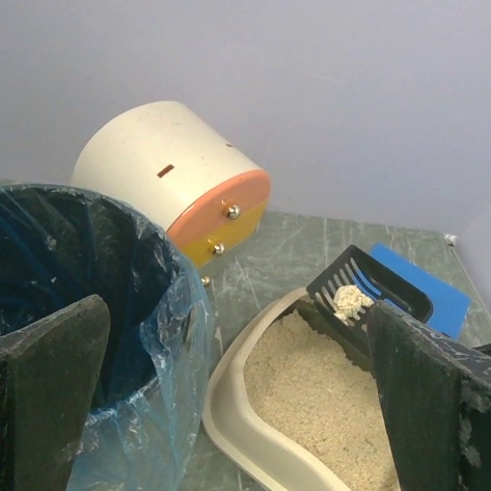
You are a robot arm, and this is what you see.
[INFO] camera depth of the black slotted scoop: 49 centimetres
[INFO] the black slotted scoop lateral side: right
